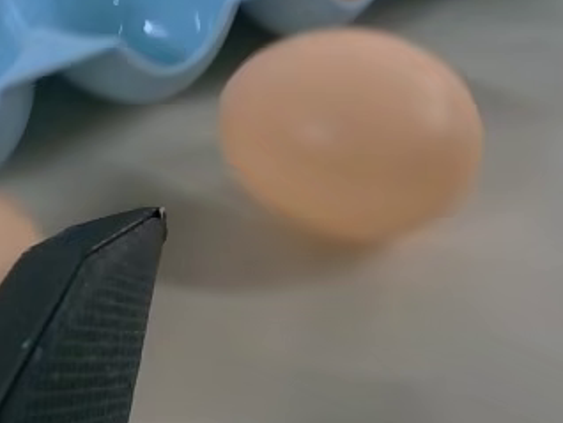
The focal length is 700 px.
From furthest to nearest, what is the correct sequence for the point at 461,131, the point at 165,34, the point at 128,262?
the point at 165,34 > the point at 461,131 > the point at 128,262

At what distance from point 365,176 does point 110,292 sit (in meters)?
0.062

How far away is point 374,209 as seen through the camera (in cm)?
13.3

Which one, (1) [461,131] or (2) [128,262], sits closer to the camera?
(2) [128,262]

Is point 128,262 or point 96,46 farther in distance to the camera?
point 96,46

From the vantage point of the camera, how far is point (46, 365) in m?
0.066

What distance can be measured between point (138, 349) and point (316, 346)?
5.0 centimetres

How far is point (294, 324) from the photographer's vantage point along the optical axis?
0.457ft

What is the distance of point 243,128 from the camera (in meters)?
0.140

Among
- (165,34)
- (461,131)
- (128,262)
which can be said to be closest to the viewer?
(128,262)

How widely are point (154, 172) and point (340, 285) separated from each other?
5.8 centimetres

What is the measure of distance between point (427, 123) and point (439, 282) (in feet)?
0.122

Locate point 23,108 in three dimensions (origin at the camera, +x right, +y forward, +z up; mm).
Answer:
(-55, 156, 22)

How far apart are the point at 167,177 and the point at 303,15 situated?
0.055 meters

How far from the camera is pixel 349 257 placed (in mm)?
150

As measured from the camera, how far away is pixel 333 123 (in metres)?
0.131

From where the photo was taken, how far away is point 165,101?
19.4 cm

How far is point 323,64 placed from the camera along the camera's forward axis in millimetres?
135

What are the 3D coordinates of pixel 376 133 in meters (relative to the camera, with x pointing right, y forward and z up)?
(0.017, 0.127, 0.014)

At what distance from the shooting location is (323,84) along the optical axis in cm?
13.3

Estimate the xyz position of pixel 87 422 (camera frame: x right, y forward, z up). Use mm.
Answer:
(-20, 74, -22)

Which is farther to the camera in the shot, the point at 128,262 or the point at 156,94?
the point at 156,94
